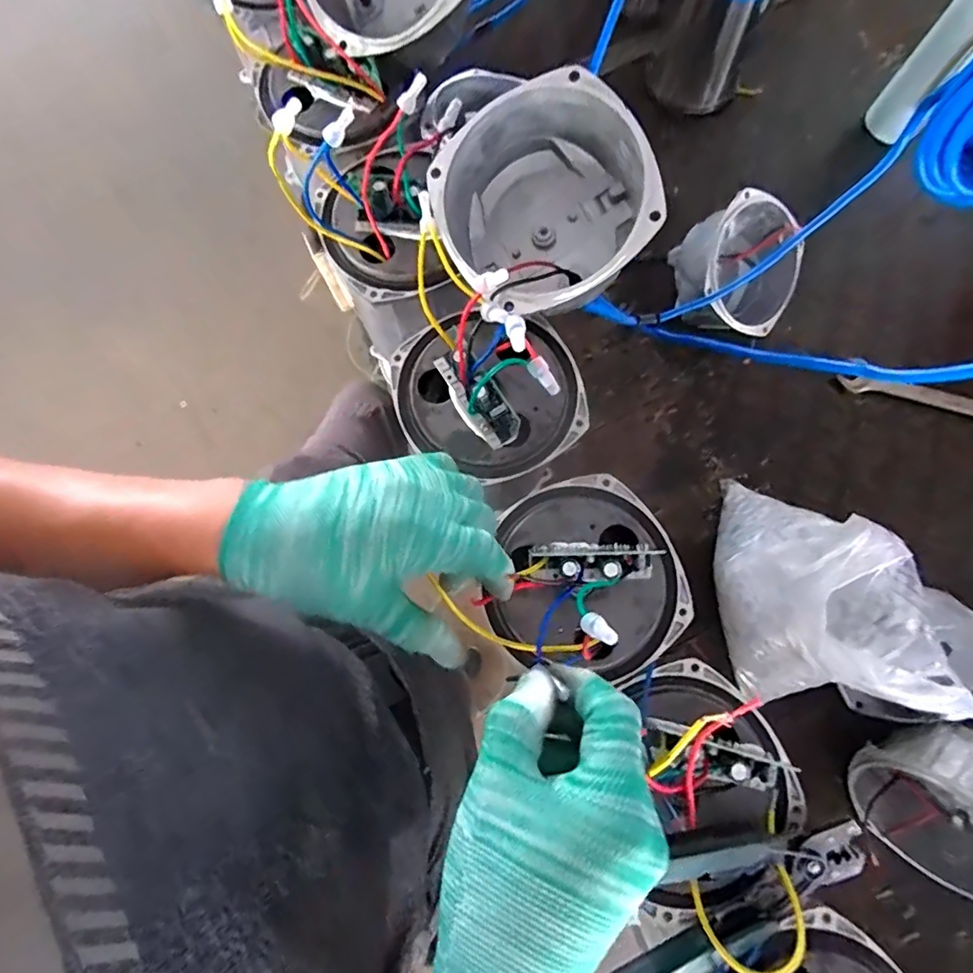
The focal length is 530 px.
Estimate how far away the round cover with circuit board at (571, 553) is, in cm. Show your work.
Opposite edges: (609, 475), (609, 681)
Actual size ≈ 13.4 cm
Size in pixels = 681 - 475 = 206 px
Depth = focal length * actual size / size in pixels = 530 * 13.4 / 206 = 34.5 cm
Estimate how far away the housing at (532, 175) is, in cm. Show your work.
Opposite edges: (630, 111), (463, 278)
Actual size ≈ 16.1 cm
Size in pixels = sqrt((630 - 463)^2 + (278 - 111)^2) = 236 px
Depth = focal length * actual size / size in pixels = 530 * 16.1 / 236 = 36.2 cm
